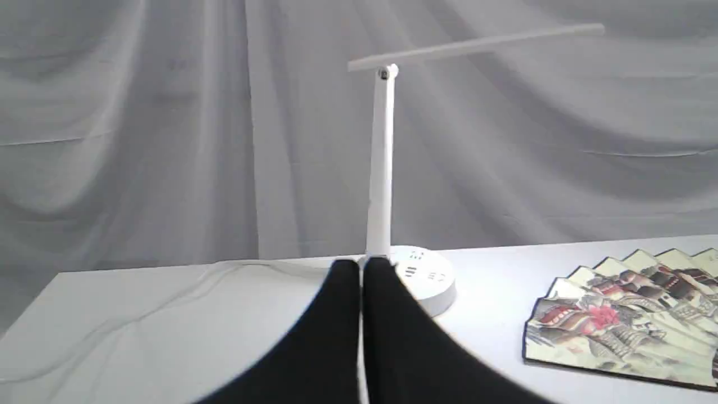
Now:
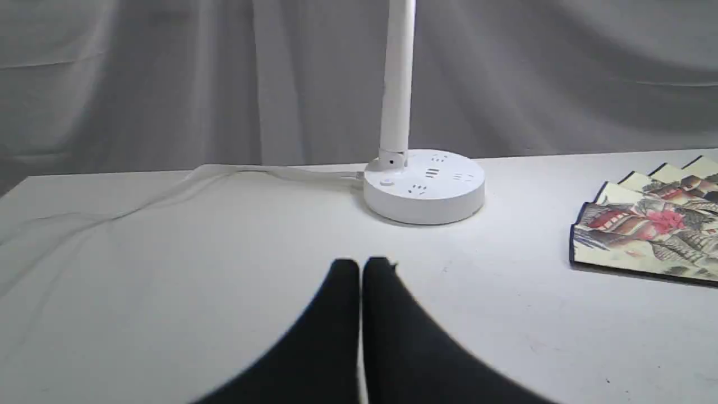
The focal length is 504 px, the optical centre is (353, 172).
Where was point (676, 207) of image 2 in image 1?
[612, 303]
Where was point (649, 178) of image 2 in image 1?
[593, 273]
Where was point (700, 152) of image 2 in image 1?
[638, 245]
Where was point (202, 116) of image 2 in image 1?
[202, 186]
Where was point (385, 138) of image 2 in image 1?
[370, 243]
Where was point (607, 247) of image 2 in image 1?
[553, 343]
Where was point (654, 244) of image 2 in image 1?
[591, 340]
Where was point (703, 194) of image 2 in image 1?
[637, 288]
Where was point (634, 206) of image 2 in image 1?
[578, 301]
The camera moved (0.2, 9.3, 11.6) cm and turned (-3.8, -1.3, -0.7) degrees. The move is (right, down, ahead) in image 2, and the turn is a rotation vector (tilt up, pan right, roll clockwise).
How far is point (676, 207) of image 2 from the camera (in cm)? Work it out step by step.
Same point in image 1: (612, 303)
Lens distortion: small
Without the rotation = (612, 303) rotated by (3.8, 1.3, 0.7) degrees = (621, 272)
Disparity in y = 272 − 207 = 65 px
Pixels from centre = 272 − 172 = 100 px
Depth = (focal length × move down − pixels from centre × move ahead) / disparity = (504 × 9.3 − 100 × 11.6) / 65 = (4687.2 − 1160) / 65 = 3527.2 / 65 = 54.3 cm
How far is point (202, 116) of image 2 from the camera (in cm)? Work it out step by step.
Same point in image 1: (202, 186)
Lens distortion: small
Without the rotation = (202, 186) rotated by (3.8, 1.3, 0.7) degrees = (214, 151)
Disparity in y = 151 − 116 = 35 px
Pixels from centre = 151 − 172 = -21 px
Depth = (focal length × move down − pixels from centre × move ahead) / disparity = (504 × 9.3 − (-21) × 11.6) / 35 = (4687.2 − (-243.6)) / 35 = 4930.8 / 35 = 140.9 cm
